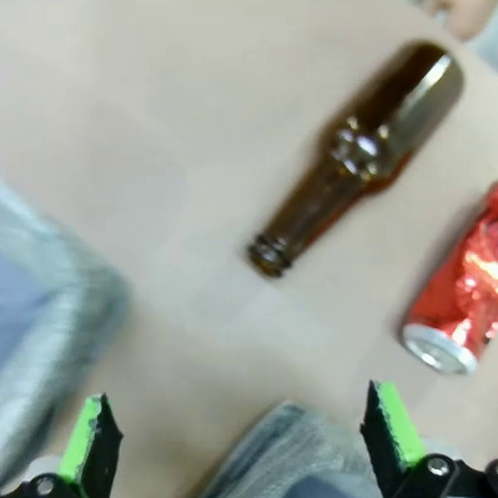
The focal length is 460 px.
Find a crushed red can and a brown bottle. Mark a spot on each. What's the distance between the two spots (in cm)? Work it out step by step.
Crushed red can: pixel (476, 280), depth ≈ 24.3 cm
Brown bottle: pixel (356, 152), depth ≈ 24.4 cm
Gap across the image ≈ 10.4 cm
Depth gap = 24.4 - 24.3 = 0.1 cm
Distance = √(gap across the image² + depth gap²) = √(10.4² + 0.1²) = 10.4 cm
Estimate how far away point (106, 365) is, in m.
0.262
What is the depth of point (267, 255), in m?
0.254
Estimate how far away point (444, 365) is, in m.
0.261
